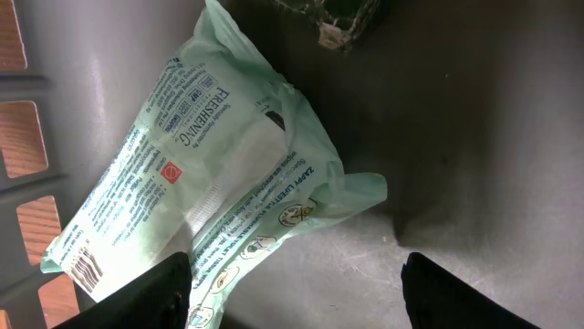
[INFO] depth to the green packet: 9 centimetres
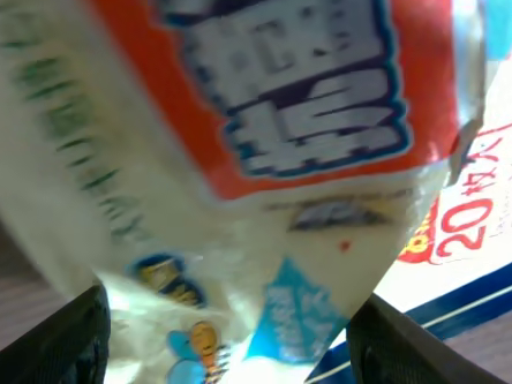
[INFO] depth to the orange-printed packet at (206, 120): 6 centimetres
